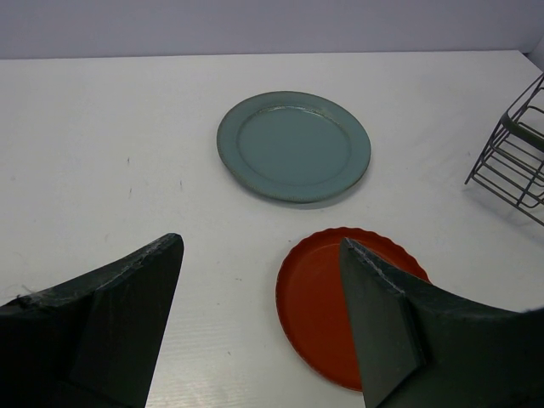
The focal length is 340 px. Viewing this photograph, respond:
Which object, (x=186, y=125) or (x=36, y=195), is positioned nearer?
(x=36, y=195)

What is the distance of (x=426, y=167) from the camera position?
0.487m

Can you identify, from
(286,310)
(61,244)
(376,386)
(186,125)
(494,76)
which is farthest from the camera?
(494,76)

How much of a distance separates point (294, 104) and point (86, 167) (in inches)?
12.49

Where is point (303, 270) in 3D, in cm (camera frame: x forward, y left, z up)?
(37.3, -3.6, -7.1)

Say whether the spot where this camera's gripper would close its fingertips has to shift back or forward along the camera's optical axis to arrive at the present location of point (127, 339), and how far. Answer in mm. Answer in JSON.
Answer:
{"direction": "back", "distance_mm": 52}

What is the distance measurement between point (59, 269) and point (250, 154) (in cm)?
26.6

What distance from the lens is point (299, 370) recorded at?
315 mm

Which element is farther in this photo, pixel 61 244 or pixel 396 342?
pixel 61 244

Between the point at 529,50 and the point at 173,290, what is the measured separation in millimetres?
936

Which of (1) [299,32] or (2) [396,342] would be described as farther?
(1) [299,32]

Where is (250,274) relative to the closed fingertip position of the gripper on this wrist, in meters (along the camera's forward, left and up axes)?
(0.220, 0.018, -0.057)

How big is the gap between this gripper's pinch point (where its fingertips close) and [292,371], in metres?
0.217

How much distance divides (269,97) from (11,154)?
1.223ft

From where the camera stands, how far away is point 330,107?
1.724ft

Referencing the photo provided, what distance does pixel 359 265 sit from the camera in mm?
115

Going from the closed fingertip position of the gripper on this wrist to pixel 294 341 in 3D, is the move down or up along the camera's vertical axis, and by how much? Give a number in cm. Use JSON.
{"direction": "down", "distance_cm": 11.4}

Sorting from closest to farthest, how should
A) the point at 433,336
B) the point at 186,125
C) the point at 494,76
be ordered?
the point at 433,336
the point at 186,125
the point at 494,76

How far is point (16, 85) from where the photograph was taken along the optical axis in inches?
20.95

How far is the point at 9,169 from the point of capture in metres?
0.430

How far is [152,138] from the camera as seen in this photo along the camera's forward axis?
482mm

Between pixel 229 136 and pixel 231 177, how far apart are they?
0.213 ft

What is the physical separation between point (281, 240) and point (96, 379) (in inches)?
12.65

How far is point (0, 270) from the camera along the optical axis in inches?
13.80

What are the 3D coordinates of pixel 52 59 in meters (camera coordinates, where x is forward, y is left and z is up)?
(0.582, 0.387, 0.261)

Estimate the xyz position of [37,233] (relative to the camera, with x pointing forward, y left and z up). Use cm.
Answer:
(38.0, 26.9, -3.0)

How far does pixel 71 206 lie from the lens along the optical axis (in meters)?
0.405
